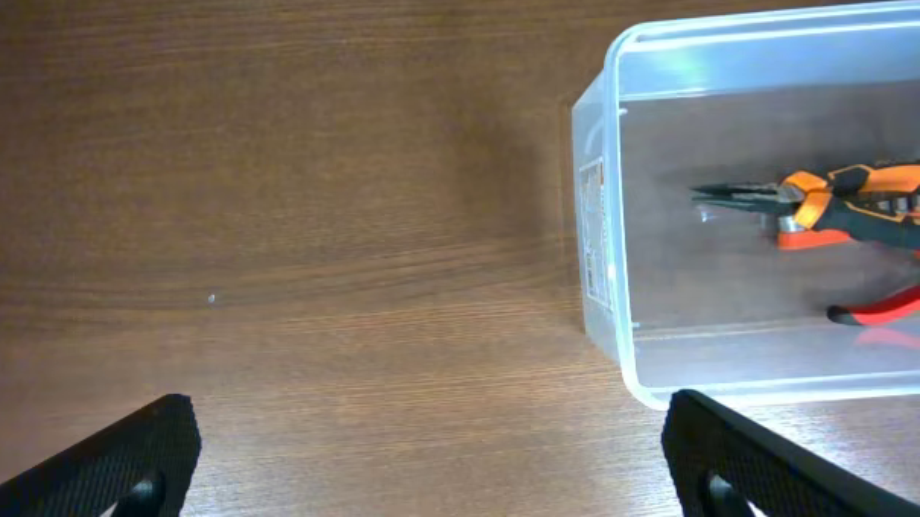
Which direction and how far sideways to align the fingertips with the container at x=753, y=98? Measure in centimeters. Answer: About 21.3 cm to the right, I think.
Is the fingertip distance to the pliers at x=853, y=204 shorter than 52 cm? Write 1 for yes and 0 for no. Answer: 1
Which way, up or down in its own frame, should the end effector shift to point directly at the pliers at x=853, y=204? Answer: It's down.
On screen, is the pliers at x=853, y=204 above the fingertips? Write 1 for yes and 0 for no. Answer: 1.
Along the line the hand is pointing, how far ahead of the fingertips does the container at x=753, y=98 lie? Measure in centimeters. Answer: That'd be 26.8 cm.
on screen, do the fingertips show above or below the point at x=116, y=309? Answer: The fingertips appear below the point at x=116, y=309 in the camera image.
